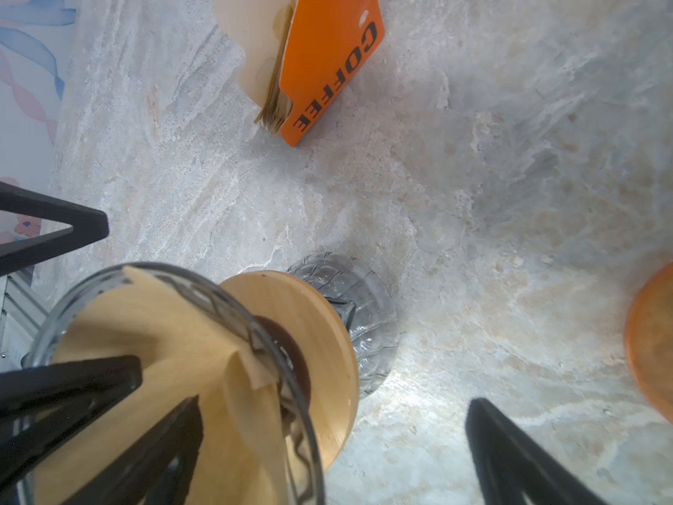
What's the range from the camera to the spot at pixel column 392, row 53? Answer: The depth is 22.2 centimeters.
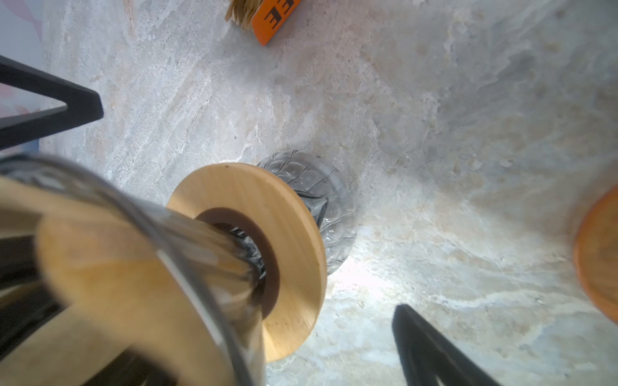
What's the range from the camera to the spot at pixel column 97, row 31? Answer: The depth is 29.3 centimeters.
